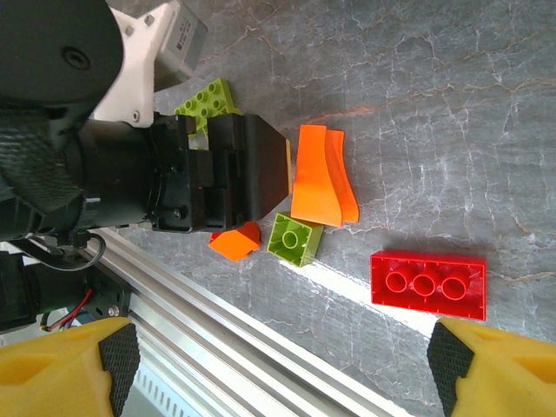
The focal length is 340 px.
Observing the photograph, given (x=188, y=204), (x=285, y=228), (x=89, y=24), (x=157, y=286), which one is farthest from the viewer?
(x=157, y=286)

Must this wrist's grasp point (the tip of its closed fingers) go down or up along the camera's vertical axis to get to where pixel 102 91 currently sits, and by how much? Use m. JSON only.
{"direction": "up", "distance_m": 0.064}

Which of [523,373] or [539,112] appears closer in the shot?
[523,373]

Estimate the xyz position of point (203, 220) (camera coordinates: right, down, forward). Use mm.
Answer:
(-40, 8, 176)

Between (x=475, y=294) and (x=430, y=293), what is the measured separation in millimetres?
23

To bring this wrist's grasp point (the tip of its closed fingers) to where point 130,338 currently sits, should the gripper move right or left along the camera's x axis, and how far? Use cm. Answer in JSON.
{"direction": "left", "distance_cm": 4.1}

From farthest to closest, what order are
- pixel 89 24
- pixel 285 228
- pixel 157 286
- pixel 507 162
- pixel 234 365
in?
1. pixel 157 286
2. pixel 234 365
3. pixel 285 228
4. pixel 507 162
5. pixel 89 24

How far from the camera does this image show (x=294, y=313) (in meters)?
0.276

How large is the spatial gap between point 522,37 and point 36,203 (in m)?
0.248

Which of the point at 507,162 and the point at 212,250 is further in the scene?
the point at 212,250

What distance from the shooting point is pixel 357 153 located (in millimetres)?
240

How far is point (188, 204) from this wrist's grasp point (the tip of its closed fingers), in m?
0.096

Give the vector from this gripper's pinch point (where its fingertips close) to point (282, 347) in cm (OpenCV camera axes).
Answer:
(0.1, 8.5, 19.2)

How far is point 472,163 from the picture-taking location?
20.1cm

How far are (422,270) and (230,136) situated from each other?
13.6 cm

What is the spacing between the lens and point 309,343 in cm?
27.0

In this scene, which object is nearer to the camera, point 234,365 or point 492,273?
point 492,273

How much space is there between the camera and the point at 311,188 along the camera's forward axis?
0.736 feet

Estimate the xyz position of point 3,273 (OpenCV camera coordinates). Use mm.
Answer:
(-294, 71, 355)

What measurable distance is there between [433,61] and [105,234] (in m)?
0.407

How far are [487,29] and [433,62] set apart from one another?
0.031 m

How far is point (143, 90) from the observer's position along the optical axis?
0.175m

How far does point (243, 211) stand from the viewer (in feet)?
0.625

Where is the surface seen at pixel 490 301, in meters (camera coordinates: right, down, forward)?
(0.124, 0.057, 0.199)

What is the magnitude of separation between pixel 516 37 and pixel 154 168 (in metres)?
0.209

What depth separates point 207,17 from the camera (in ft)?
1.025

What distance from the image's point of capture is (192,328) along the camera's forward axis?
13.70 inches
